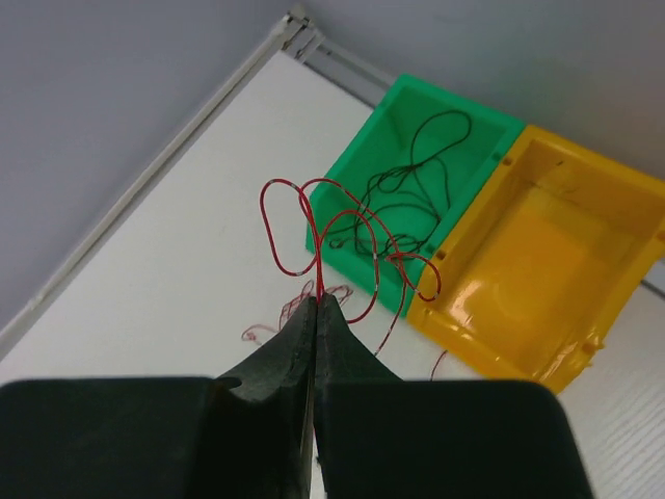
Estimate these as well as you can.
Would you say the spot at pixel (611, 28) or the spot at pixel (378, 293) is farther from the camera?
The spot at pixel (378, 293) is further.
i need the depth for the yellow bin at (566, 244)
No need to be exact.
Around 0.35 metres.
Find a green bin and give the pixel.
(457, 101)
